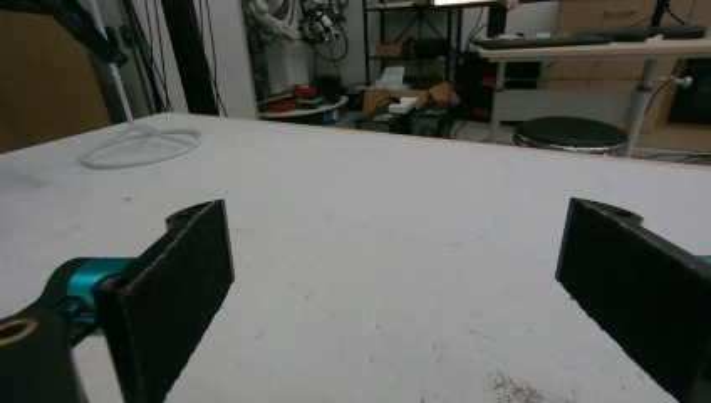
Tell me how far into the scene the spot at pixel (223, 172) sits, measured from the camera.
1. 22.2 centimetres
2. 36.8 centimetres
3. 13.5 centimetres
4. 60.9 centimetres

2.

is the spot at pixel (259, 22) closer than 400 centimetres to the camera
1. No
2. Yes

2.

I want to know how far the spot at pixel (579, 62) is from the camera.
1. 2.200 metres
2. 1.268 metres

1.

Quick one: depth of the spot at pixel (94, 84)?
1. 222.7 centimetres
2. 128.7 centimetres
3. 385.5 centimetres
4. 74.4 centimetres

2.

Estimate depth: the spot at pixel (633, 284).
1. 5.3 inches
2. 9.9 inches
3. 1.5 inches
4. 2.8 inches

4.

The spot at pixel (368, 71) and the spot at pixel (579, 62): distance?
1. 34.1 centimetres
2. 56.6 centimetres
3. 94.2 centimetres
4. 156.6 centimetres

4.

